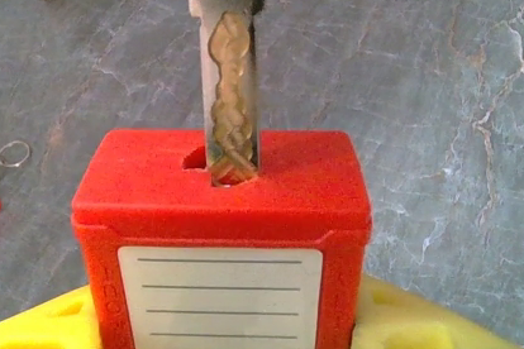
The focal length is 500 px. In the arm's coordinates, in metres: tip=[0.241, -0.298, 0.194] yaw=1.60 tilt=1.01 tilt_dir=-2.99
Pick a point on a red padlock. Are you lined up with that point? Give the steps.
Red padlock: at (222, 262)
Spot straight below the gripper: (231, 307)
Offset right in the picture ≈ 0.006 m
Offset up in the picture ≈ -0.001 m
Picture right, in the arm's axes = (cos(yaw), sin(yaw)) = (cos(1.60), sin(1.60)) = (-0.029, 1.000)
Picture up, in the arm's axes = (-sin(yaw), cos(yaw)) = (-1.000, -0.029)
Move = offset right · picture right + offset up · picture up = 0.006 · (-0.029, 1.000) + (-0.001) · (-1.000, -0.029) = (0.001, 0.006) m
Target = tip + move = (0.241, -0.298) + (0.001, 0.006) = (0.242, -0.292) m
Distance to move = √(0.001² + 0.006²) = 0.006 m
Lined up (within 0.02 m)? 0.006 < 0.02, so yes
